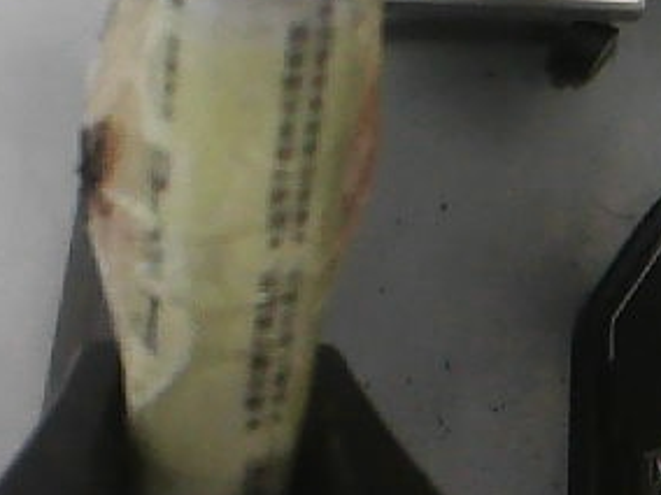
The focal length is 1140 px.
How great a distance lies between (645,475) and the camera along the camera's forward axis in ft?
2.957

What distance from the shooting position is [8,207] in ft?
0.738

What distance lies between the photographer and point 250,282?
9.2cm

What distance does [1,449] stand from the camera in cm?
22.2

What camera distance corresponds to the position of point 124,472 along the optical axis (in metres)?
0.092

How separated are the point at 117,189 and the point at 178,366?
0.016 meters

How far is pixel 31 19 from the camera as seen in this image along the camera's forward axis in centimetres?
23.1

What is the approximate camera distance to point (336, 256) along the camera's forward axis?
0.326 feet

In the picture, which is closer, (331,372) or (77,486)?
(77,486)

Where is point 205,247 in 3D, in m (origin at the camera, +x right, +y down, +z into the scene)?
(-0.010, 0.000, 0.091)

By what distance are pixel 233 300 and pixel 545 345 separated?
1.018m

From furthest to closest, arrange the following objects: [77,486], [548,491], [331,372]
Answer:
[548,491]
[331,372]
[77,486]

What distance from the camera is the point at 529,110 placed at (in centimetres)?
113.9

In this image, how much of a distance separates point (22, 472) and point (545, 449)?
1.013 m

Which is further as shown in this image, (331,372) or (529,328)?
(529,328)

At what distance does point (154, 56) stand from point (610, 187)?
1067mm

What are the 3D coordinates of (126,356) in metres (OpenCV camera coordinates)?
(-0.018, 0.009, 0.100)

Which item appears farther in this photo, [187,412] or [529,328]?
[529,328]

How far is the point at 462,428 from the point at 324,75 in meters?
1.005

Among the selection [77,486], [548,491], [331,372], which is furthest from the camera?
[548,491]

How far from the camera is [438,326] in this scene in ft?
3.585

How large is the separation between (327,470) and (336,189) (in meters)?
0.022

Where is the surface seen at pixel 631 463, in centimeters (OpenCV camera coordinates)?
(22.6, 16.0, 93.3)
